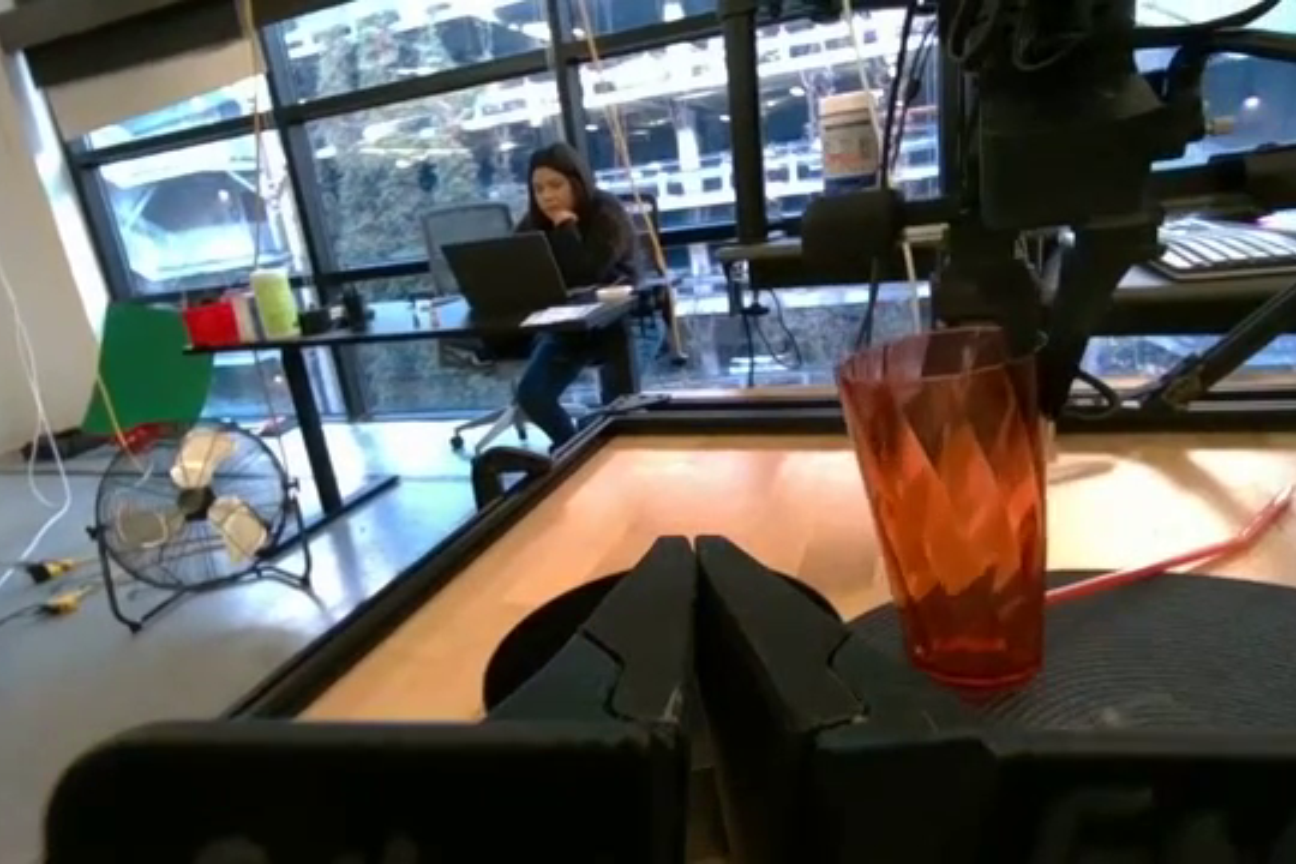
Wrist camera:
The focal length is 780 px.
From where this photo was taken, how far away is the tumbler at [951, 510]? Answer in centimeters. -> Roughly 34.2 cm.
